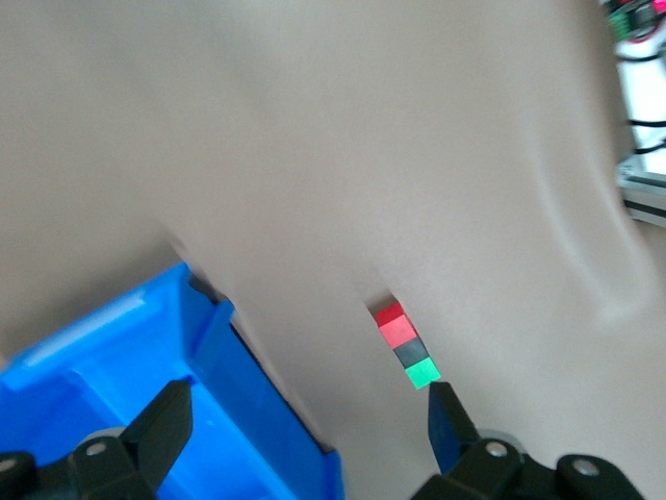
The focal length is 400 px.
| the bright blue plastic bin near (231, 417) sideways correction | 79 mm to the left. |
| jaw tips to the bright blue plastic bin near (231, 417) forward along the gripper's pointing direction | 171 mm. |
| required vertical gripper shift to the bright blue plastic bin near (231, 417), wrist frame | 92 mm down. |
